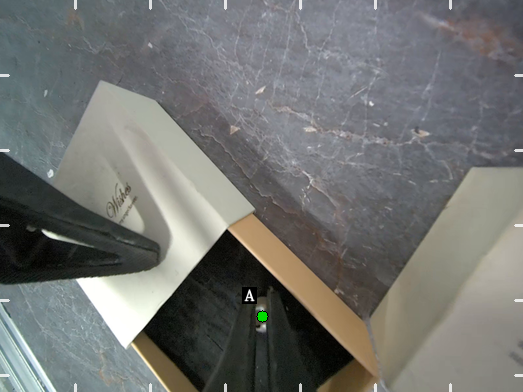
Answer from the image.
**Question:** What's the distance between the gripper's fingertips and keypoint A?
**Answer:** 0.9 centimetres

